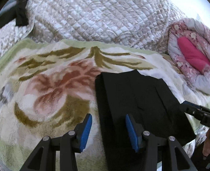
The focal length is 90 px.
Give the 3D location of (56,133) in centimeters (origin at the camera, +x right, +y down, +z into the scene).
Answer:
(-7.9, 7.4, 11.2)

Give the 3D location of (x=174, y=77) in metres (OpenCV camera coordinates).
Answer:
(0.290, -0.039, 0.292)

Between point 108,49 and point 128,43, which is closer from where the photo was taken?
point 108,49

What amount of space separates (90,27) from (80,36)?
0.06 meters

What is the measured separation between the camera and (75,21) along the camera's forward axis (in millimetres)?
342

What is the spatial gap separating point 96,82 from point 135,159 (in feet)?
0.56

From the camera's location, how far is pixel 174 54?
0.44 m

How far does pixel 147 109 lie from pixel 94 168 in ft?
0.43

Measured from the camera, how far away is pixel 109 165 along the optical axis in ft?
0.28

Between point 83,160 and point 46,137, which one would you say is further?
point 83,160

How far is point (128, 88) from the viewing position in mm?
171

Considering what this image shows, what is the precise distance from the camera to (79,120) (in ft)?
0.45

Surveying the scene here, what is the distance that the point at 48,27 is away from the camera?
31.2cm

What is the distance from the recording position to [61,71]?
231 millimetres

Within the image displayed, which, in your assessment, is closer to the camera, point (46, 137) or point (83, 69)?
point (46, 137)

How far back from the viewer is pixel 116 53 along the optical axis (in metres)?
0.34

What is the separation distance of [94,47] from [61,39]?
0.637ft
